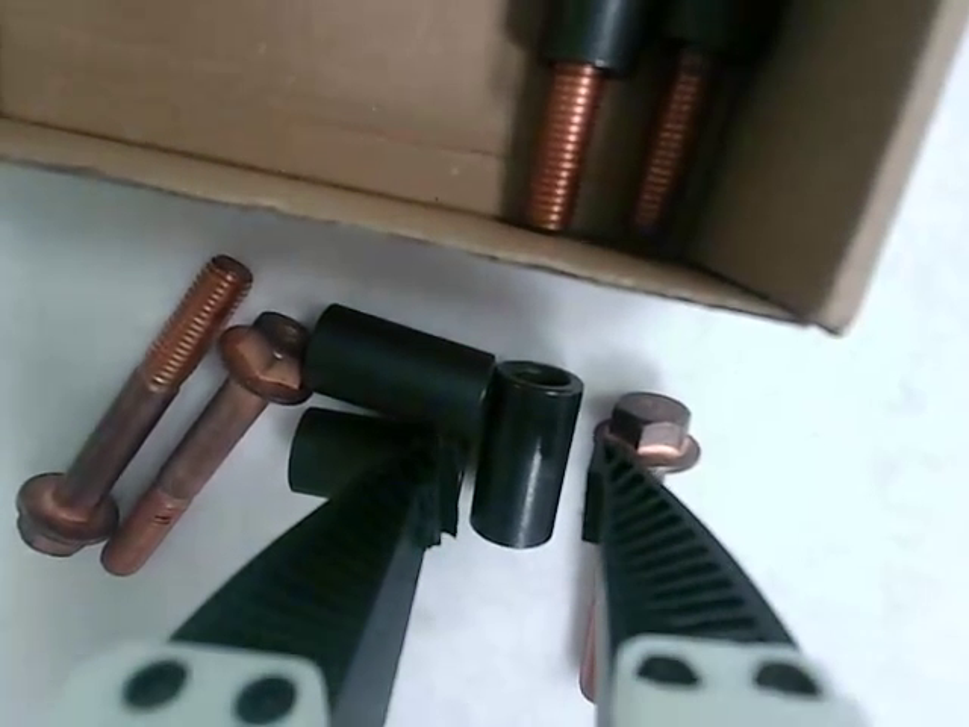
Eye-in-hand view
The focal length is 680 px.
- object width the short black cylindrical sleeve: 17 mm
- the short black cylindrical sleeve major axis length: 36 mm
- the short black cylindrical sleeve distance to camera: 125 mm
